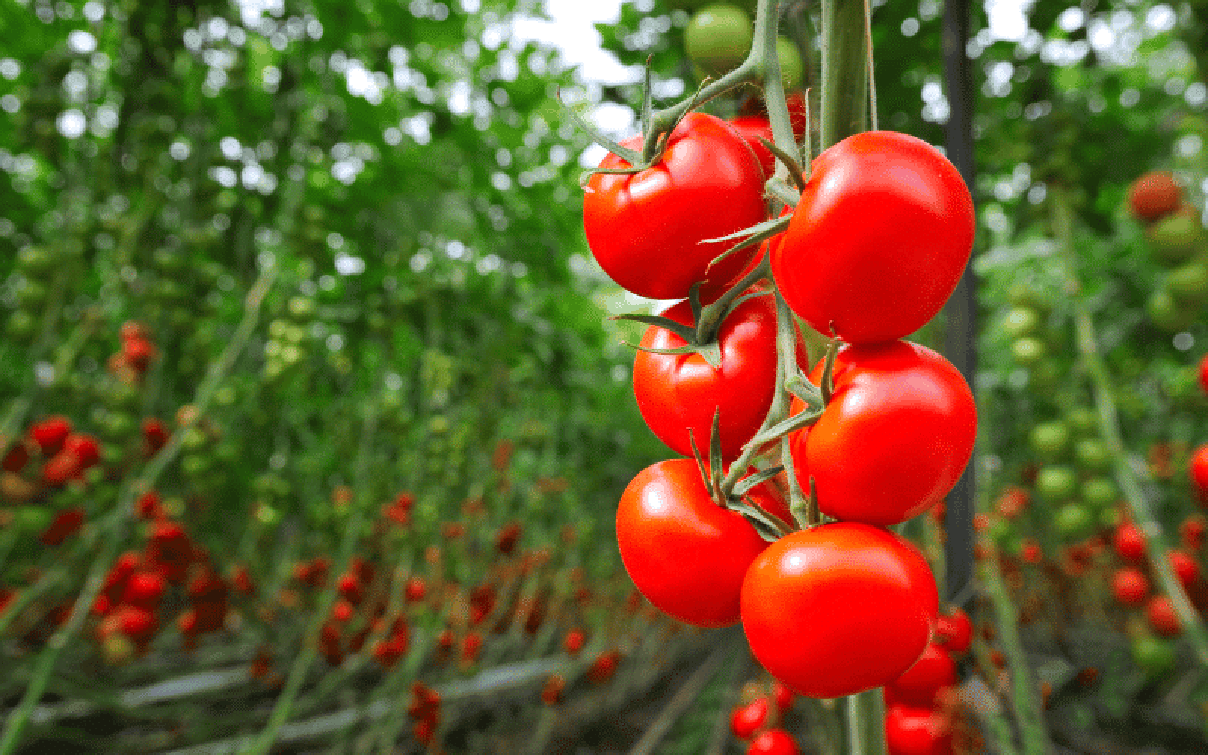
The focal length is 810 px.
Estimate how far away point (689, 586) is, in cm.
29.9
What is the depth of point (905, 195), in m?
0.257
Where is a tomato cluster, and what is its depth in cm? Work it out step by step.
Pixel: (834, 412)
Endpoints: (725, 123), (816, 693)
Apparent span = √((816 - 725)² + (693 - 123)²) = 577 px
Actual span ≈ 19.2 cm
Distance from the camera = focal length · actual span / apparent span = 810 · 19.2 / 577 = 27.0 cm
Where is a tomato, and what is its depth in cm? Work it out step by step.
Pixel: (876, 237)
Endpoints: (823, 332), (927, 144)
Apparent span = √((927 - 823)² + (332 - 144)²) = 215 px
Actual span ≈ 6.9 cm
Distance from the camera = focal length · actual span / apparent span = 810 · 6.9 / 215 = 26.0 cm
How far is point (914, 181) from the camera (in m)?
0.258
